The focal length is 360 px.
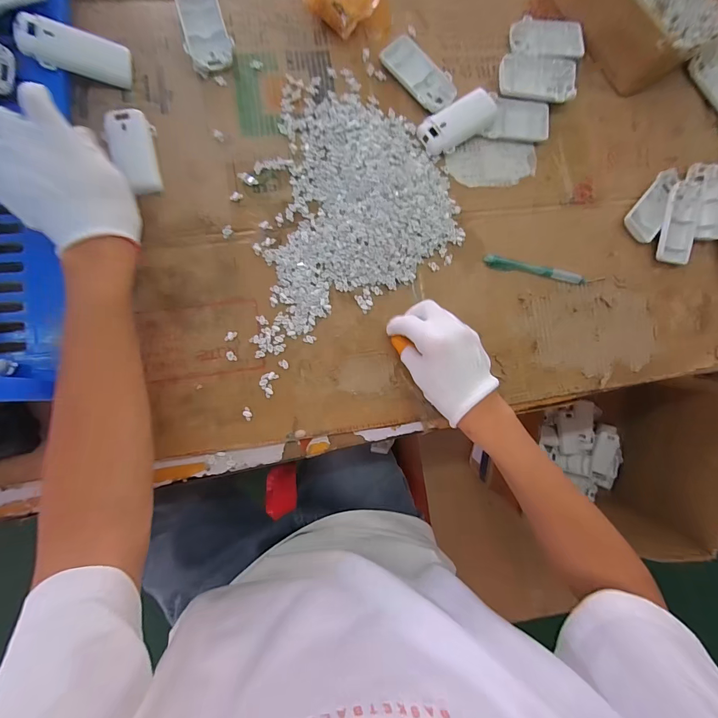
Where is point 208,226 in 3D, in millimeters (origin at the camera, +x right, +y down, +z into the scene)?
(-163, -144, 394)

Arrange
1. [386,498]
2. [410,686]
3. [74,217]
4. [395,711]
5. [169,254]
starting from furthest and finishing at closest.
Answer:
[386,498], [169,254], [74,217], [410,686], [395,711]

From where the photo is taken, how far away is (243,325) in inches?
15.59

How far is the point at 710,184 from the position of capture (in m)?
0.455

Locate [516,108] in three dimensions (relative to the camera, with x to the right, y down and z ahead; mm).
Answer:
(193, -306, 442)

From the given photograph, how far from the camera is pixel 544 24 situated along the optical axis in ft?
1.472

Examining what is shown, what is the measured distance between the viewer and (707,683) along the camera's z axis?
25.3cm

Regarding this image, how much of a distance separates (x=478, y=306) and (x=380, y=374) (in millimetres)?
142

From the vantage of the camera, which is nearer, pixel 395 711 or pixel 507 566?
pixel 395 711

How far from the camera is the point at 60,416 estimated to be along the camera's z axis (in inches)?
11.22

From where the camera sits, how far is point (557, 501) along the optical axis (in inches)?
13.26

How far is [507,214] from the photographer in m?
0.439

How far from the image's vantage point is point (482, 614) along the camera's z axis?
348mm

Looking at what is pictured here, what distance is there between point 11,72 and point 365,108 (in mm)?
351

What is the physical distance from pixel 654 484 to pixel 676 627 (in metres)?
0.520

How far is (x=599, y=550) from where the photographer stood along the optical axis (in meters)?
0.340

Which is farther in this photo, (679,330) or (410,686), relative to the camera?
(679,330)

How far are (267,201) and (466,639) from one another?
1.528 feet

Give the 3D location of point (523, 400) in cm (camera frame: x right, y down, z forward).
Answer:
(19.5, 4.9, 42.7)

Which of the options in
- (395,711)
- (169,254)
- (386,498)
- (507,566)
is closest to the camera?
(395,711)

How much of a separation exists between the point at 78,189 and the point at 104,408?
190mm

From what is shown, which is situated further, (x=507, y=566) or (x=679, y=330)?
(x=507, y=566)

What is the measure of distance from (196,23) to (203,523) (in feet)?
1.969
